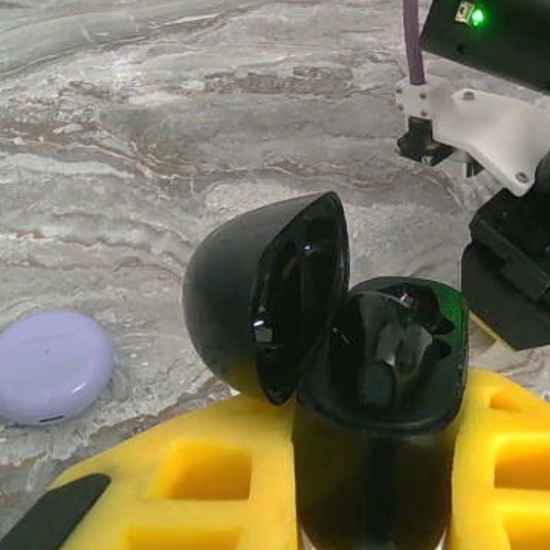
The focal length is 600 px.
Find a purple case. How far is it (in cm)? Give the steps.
Location: (48, 368)
Edge pixels: (38, 313), (57, 423)
Size in pixels = sqrt((57 - 38)^2 + (423 - 313)^2) = 112 px
Real size: about 4.8 cm
Distance from the camera = focal length * real size / size in pixels = 600 * 4.8 / 112 = 25.7 cm
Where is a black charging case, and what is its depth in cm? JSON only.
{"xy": [362, 471], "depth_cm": 6.6}
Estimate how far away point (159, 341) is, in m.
0.28
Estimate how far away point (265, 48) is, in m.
0.49
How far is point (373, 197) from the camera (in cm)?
38.8
